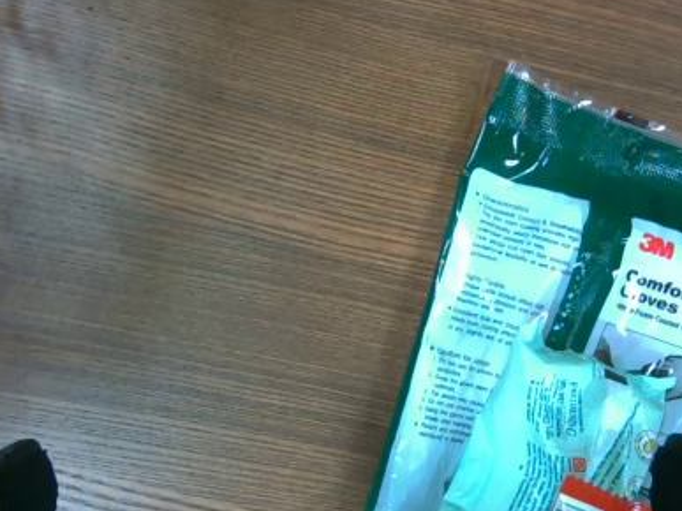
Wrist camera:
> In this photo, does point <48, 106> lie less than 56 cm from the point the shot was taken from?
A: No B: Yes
B
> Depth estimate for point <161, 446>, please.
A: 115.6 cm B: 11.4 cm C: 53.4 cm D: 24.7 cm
D
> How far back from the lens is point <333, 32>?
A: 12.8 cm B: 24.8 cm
B
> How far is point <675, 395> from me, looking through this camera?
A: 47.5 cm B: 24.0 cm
B
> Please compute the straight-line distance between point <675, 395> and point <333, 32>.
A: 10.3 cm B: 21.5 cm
B
